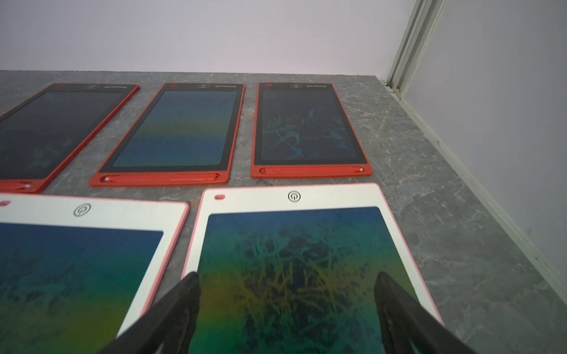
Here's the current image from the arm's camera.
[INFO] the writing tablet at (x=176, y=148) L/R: Left.
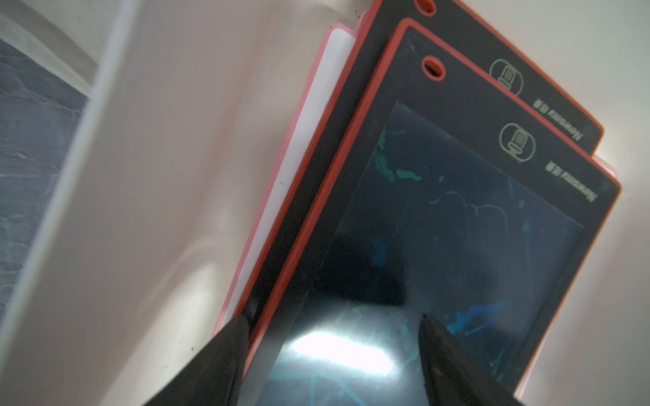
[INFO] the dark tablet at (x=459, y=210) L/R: Right.
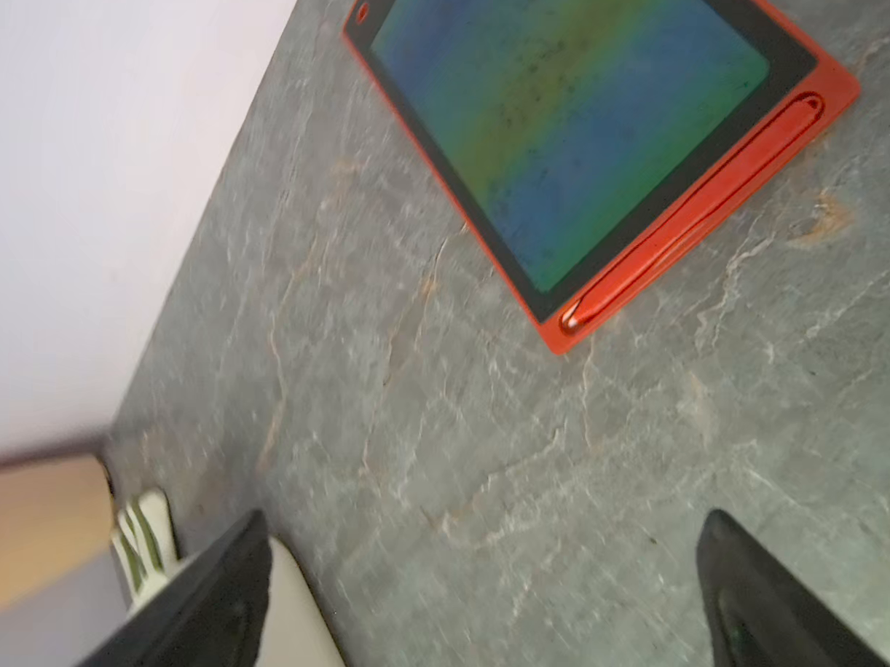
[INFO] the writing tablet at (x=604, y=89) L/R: Right.
